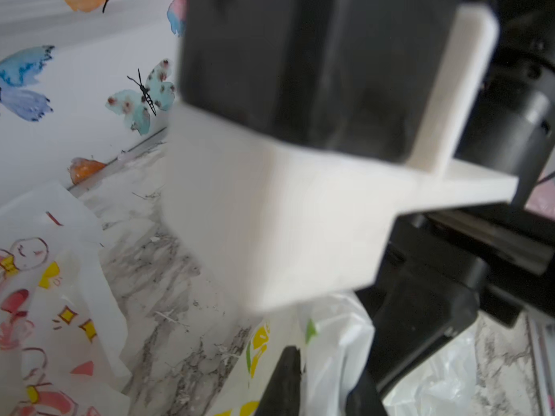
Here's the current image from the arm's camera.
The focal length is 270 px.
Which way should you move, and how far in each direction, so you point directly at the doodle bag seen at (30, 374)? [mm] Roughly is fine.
233 mm to the left, 124 mm down

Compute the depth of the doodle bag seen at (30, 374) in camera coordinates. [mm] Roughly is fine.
217 mm

